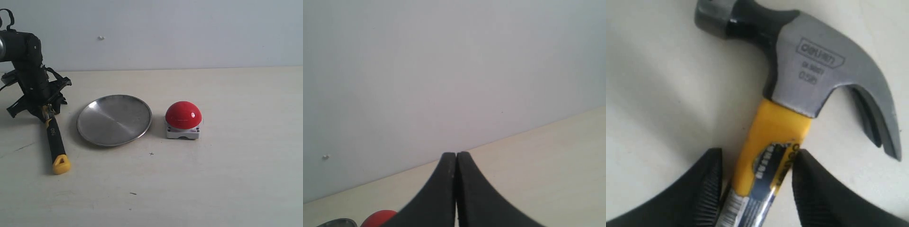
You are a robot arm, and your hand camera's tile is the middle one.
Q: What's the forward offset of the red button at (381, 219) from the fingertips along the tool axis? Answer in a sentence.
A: The approach depth from the fingertips to the red button at (381, 219) is about 0.21 m.
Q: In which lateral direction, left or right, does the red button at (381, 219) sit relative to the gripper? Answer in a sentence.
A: Horizontally, the red button at (381, 219) is offset from the gripper to the left.
